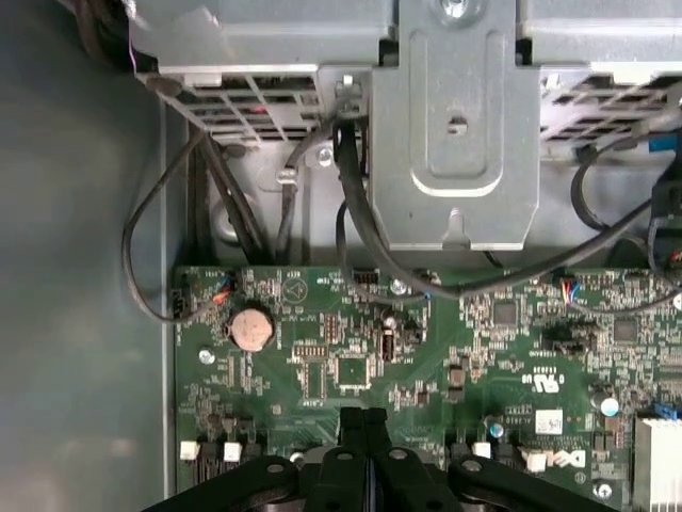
the surface at column 373, row 40-the green circuit board @ column 351, row 362 closer to camera:
the surface at column 373, row 40
the green circuit board @ column 351, row 362 ↔ the surface at column 635, row 460 distance:
0.145 m
additional distance the surface at column 635, row 460 beyond the surface at column 618, row 51:
0.079 m
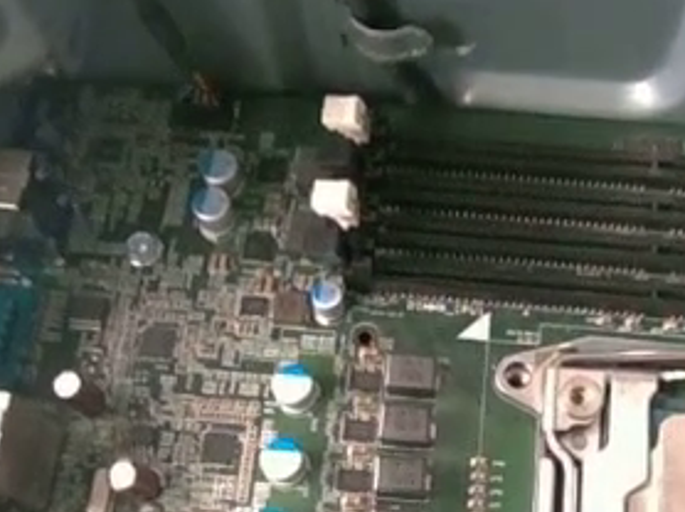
the surface at column 434, row 200 ↔ the surface at column 131, row 212 distance:
0.066 m
